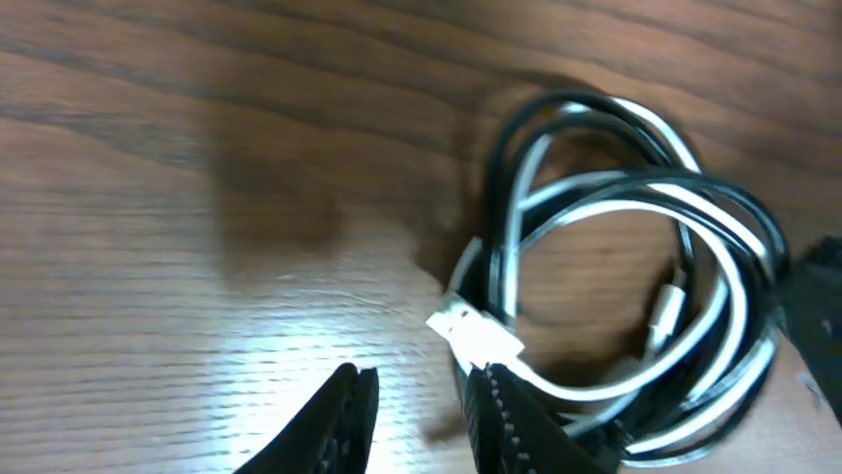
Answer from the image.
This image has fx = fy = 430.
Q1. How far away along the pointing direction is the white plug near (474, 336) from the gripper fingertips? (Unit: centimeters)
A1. 2.4 cm

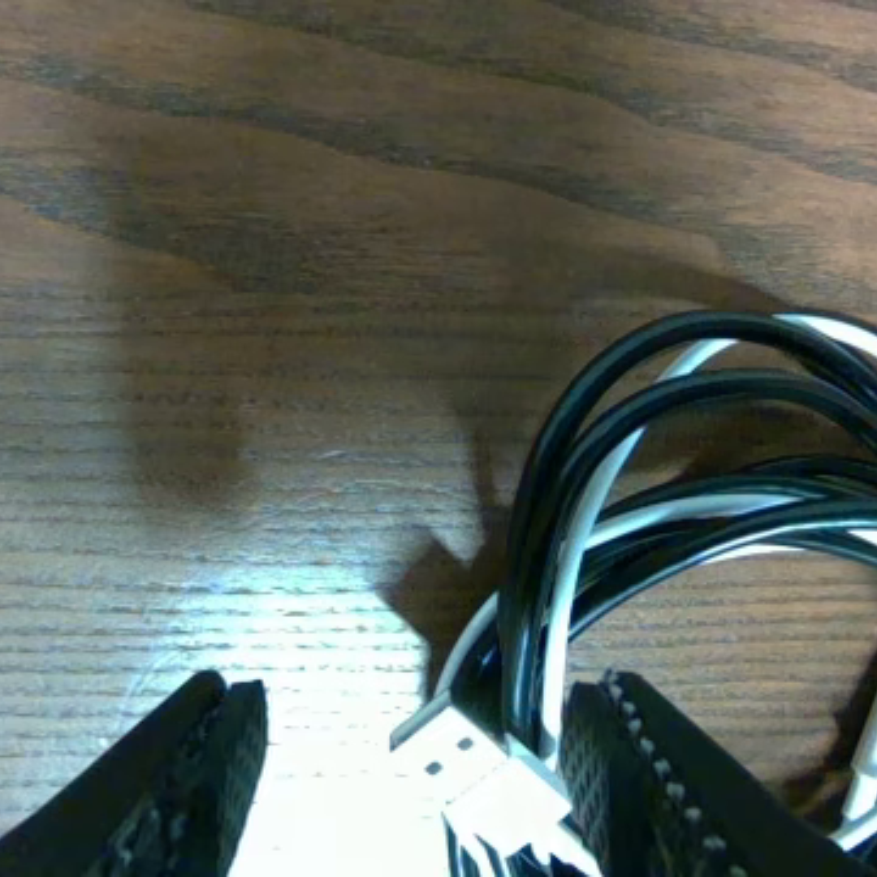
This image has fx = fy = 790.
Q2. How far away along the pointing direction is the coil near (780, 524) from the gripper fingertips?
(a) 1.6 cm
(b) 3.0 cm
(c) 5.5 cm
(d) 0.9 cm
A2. (b)

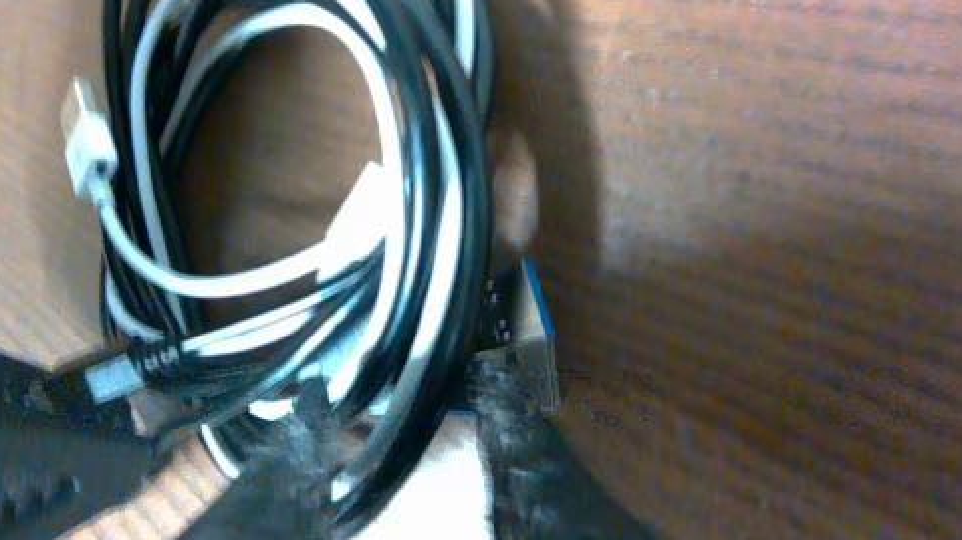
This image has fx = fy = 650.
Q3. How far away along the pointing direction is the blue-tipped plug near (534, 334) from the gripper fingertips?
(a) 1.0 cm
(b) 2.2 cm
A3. (a)

